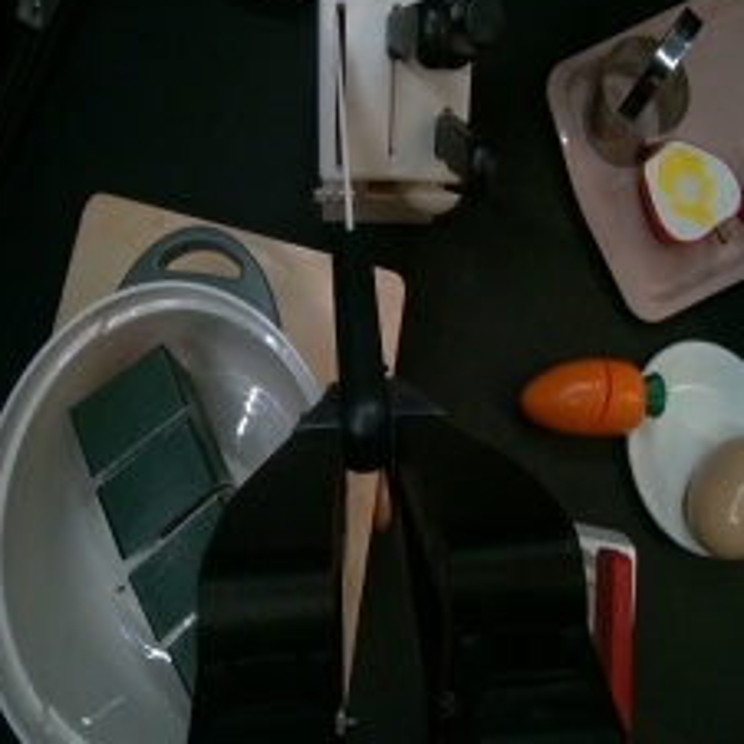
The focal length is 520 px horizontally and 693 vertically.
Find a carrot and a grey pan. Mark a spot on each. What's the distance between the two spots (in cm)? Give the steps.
Carrot: at (584, 396), depth ~ 29.2 cm
Grey pan: at (126, 478), depth ~ 17.0 cm
Offset across the image ~ 20.7 cm
Depth offset = 29.2 - 17.0 = 12.2 cm
Distance = sqrt(offset across the image**2 + depth offset**2) = sqrt(20.7**2 + 12.2**2) = 24.0 cm
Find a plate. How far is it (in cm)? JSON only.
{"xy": [673, 462], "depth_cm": 30.8}
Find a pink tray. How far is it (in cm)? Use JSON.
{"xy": [722, 74], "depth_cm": 34.8}
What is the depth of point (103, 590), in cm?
19.6
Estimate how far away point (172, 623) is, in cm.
16.4
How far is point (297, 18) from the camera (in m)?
0.359
